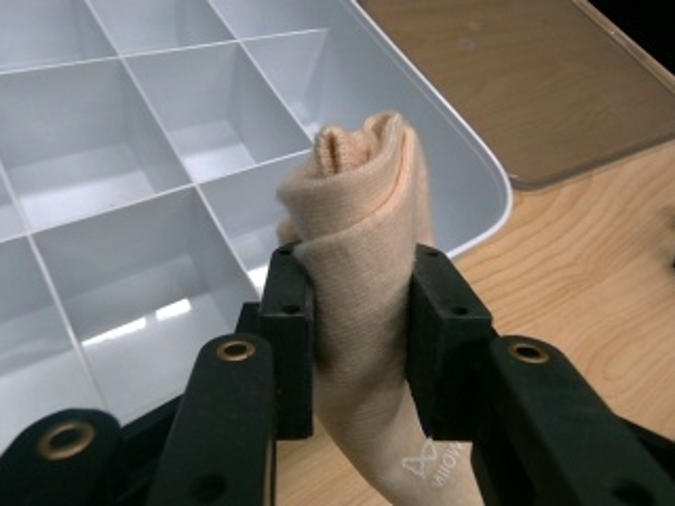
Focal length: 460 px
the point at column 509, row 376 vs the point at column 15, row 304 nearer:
The point at column 509, row 376.
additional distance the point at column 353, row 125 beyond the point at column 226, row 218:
6.0 cm.
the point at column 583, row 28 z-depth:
51.0 cm.
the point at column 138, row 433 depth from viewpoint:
6.2 cm.
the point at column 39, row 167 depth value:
22.1 cm.
